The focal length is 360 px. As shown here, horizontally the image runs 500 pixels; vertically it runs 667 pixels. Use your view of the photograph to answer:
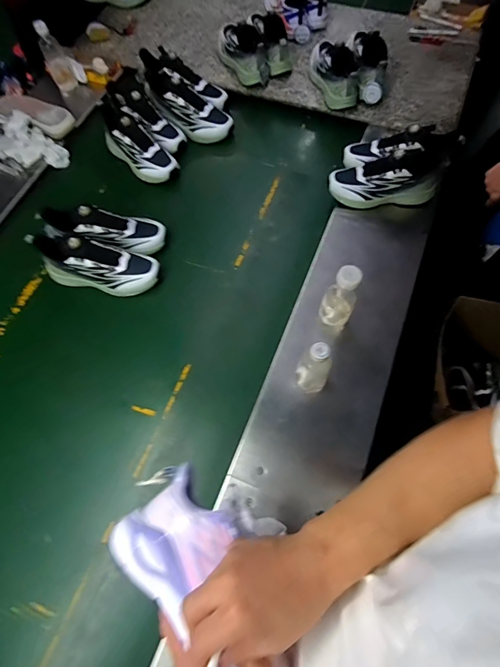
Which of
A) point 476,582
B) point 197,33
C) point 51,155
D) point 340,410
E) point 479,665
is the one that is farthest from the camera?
point 197,33

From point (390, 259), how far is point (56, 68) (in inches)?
43.82

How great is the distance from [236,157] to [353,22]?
63.3 cm

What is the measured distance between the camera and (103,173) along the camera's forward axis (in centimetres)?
100.8

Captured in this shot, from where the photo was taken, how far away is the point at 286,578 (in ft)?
0.94

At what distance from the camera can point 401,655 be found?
8.96 inches

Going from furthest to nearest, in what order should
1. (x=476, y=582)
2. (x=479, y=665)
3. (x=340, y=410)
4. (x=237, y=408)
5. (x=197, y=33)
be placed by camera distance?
(x=197, y=33) > (x=237, y=408) > (x=340, y=410) > (x=476, y=582) > (x=479, y=665)

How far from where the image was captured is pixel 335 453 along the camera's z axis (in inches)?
27.44

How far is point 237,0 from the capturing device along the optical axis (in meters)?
1.21

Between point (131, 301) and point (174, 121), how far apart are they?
55.5 cm

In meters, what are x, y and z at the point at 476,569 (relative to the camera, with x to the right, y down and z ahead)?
(0.138, 0.144, 0.217)

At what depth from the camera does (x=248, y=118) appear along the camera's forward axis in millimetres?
1046

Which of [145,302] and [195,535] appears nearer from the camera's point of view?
[195,535]

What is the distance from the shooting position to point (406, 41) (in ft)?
3.53

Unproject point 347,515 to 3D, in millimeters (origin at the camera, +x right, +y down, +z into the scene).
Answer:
(88, 163, 318)

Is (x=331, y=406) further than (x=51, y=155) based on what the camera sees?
No

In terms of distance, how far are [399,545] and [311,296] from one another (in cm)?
56.9

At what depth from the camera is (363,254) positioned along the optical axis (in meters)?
0.85

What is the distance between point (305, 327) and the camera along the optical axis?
2.617 feet

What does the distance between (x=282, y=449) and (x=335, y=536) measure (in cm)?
39.1

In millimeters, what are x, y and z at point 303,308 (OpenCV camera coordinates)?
(120, -57, 799)

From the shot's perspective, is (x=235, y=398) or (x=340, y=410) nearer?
(x=340, y=410)

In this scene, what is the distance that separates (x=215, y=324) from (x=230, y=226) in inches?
10.65
